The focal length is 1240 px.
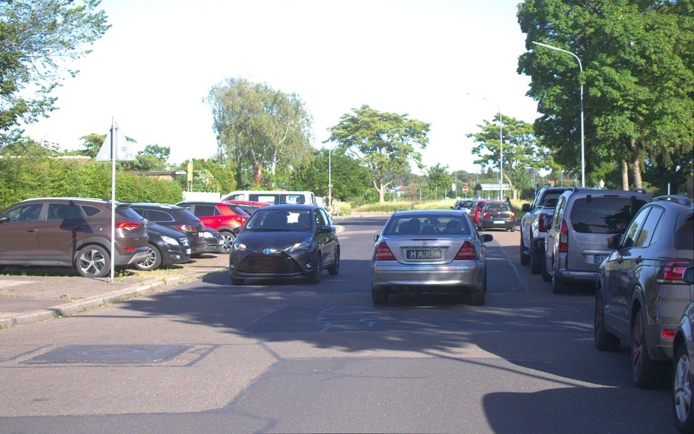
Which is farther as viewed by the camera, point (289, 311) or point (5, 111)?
point (5, 111)

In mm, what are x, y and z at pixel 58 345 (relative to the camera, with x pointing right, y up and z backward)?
(-3157, -1455, -13652)

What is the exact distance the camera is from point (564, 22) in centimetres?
6057

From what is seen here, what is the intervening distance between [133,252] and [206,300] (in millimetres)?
5799

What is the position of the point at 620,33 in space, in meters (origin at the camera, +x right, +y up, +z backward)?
(12.93, 8.33, -57.99)

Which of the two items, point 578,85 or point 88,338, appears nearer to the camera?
point 88,338

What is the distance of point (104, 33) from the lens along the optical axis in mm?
33343

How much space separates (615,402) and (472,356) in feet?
9.22

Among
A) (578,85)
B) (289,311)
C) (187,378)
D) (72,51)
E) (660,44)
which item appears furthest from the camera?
(578,85)

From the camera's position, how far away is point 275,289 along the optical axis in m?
22.1

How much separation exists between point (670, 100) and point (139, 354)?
53436mm

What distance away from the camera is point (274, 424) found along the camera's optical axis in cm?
841

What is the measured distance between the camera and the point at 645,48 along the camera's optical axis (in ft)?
191

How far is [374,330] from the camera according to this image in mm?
14933

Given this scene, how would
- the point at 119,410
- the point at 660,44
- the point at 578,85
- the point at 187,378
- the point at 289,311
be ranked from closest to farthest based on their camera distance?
the point at 119,410 → the point at 187,378 → the point at 289,311 → the point at 660,44 → the point at 578,85

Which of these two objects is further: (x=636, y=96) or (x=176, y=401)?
(x=636, y=96)

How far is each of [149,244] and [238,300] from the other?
21.5 ft

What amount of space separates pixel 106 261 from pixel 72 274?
3.81 ft

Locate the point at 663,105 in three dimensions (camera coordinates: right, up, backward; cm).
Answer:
(1627, 545, -6332)

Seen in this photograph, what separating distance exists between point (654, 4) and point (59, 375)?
54.6 metres

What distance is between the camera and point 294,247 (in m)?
23.2

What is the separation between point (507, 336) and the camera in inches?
550

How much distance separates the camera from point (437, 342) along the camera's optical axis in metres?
13.3
